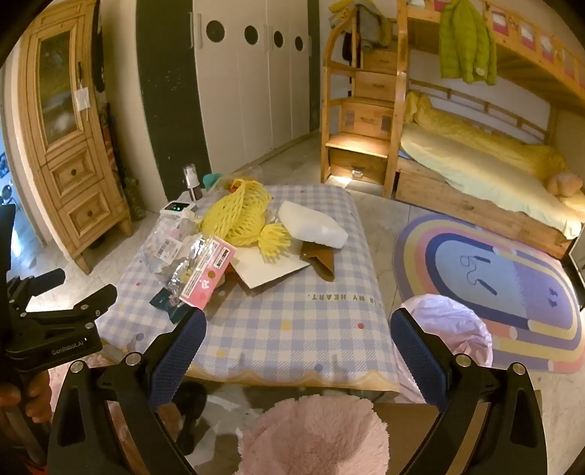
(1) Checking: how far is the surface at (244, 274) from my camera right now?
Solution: ~305 mm
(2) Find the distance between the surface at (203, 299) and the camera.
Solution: ~258 mm
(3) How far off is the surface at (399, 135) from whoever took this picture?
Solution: ~1122 mm
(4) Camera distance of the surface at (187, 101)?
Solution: ~1053 mm
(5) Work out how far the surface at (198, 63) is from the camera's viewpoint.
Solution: ~982 mm
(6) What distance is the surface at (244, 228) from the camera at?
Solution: ~323 mm
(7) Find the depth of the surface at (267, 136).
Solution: ~1858 mm
